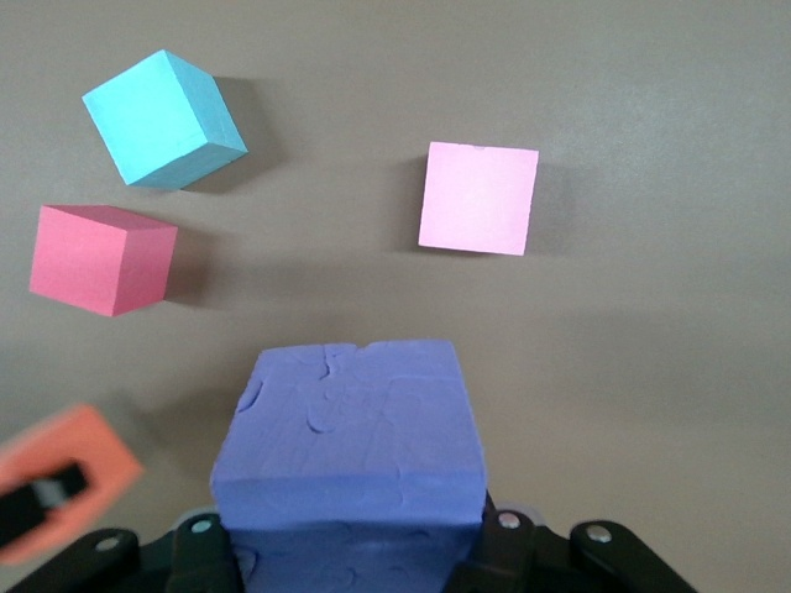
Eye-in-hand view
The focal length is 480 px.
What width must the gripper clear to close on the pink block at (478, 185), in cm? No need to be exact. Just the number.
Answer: 6
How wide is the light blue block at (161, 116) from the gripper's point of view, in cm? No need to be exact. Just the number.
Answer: 8
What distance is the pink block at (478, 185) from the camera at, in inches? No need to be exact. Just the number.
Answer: 11
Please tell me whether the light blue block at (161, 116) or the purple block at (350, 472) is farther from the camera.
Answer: light blue block
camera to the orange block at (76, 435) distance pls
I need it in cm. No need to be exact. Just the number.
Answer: 34
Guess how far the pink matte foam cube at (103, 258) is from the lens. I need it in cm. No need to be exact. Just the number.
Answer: 30
